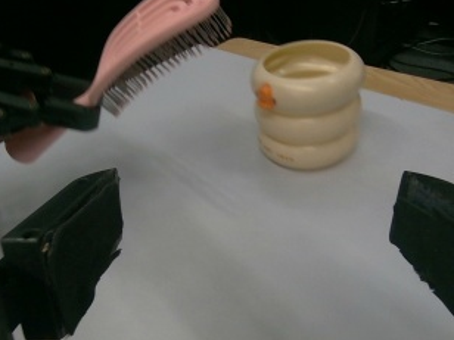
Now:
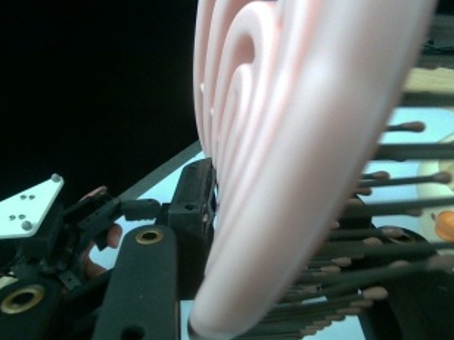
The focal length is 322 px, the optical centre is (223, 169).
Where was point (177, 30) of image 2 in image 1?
[86, 13]
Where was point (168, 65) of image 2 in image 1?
[74, 47]
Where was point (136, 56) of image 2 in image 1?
[38, 30]
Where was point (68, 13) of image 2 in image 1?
out of view
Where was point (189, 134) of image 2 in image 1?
hidden
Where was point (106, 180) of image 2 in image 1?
out of view
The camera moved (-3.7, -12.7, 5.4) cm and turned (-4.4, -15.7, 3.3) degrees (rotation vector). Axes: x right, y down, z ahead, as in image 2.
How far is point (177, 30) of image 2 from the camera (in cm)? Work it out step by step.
Match in image 1: (86, 13)
Lens distortion: small
With the camera's turn undone = (86, 13) rotated by (4.4, 15.7, -3.3) degrees = (169, 0)
Disparity in y = 0 − 30 = -30 px
Pixels from centre = 0 − 169 = -169 px
Depth = (focal length × move down − pixels from centre × move ahead) / disparity = (322 × (-12.7) − (-169) × 5.4) / (-30) = (-4089.4 − (-912.6)) / (-30) = -3176.8 / (-30) = 105.9 cm
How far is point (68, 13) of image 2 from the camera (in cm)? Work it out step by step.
Match in image 1: out of view, so can't triangulate
Depth by eye ≈ 85.5 cm
